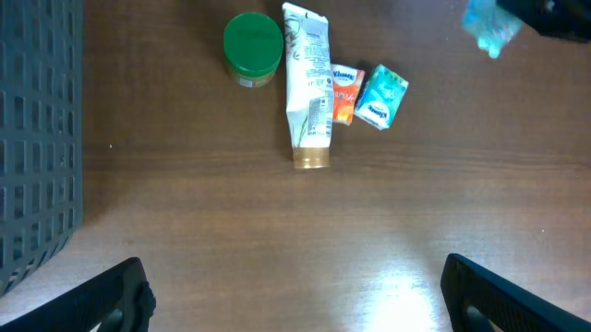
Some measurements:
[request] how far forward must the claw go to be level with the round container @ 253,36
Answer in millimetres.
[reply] Something like 286 millimetres.
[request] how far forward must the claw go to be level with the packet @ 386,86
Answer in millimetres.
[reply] Something like 348 millimetres.
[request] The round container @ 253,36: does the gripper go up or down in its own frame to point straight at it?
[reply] Move the gripper up.
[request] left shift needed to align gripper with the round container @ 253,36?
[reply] yep
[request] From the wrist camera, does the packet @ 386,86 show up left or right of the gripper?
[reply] Right, I think.
